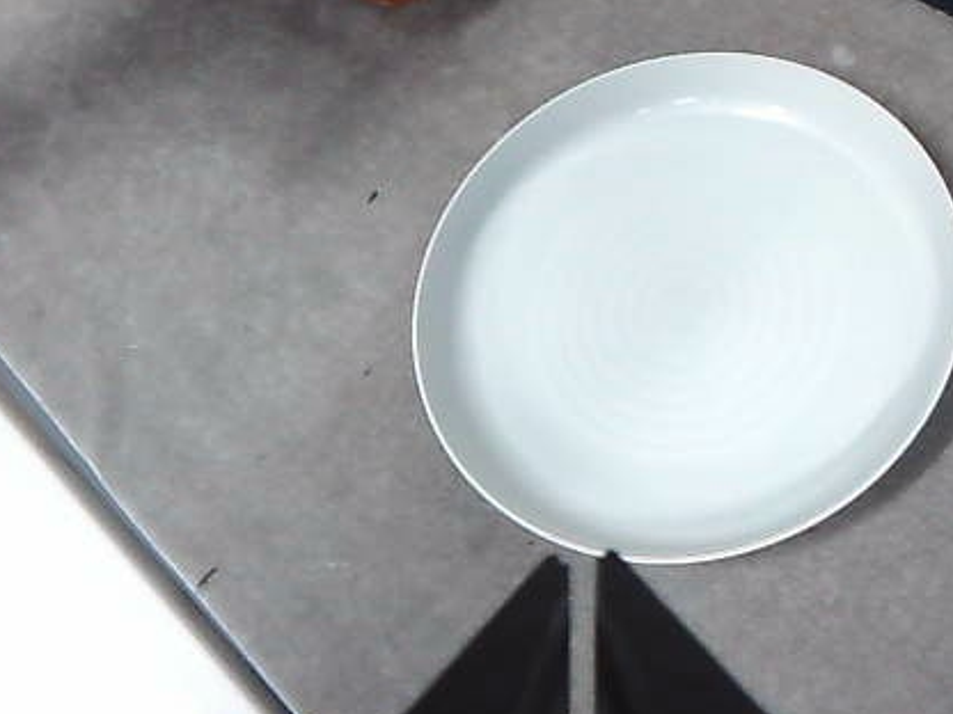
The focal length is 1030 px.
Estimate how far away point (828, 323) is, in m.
0.338
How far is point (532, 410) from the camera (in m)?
0.356
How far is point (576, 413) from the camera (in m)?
0.352
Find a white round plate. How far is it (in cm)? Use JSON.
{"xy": [688, 319], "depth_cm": 35.3}
